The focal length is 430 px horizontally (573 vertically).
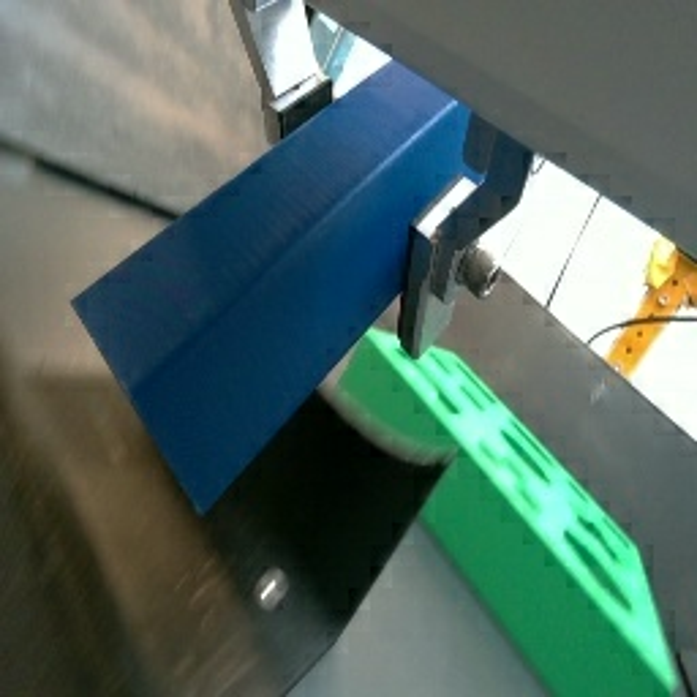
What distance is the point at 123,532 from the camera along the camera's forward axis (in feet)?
0.44

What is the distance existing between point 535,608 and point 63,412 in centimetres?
25.1

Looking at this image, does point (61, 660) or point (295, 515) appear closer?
point (61, 660)

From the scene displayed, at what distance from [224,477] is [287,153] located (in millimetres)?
67

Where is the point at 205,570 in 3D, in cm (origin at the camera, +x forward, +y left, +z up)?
(14.3, 4.6, -5.6)

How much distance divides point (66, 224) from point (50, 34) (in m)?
0.12

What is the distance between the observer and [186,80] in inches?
15.44

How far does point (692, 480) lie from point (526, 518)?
0.34 metres

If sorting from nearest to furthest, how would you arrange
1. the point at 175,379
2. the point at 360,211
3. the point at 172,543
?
the point at 175,379
the point at 360,211
the point at 172,543

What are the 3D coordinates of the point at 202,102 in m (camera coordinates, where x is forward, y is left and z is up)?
(0.407, 0.133, 0.178)

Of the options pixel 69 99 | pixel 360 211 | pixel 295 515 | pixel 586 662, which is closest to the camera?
pixel 360 211

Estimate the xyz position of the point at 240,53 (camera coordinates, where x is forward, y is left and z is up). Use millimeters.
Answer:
(468, 111, 246)

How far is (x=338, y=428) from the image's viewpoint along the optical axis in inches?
6.53

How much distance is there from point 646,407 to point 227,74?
544 mm

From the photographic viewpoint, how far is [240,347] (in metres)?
0.10

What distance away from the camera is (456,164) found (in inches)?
5.08

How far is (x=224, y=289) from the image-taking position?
0.09 m

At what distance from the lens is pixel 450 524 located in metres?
0.27

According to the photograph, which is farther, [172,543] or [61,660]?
[172,543]

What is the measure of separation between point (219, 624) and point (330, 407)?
2.71 inches

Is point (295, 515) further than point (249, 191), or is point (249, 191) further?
point (295, 515)

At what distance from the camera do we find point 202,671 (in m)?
0.12

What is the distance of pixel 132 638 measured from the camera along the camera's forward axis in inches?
4.49
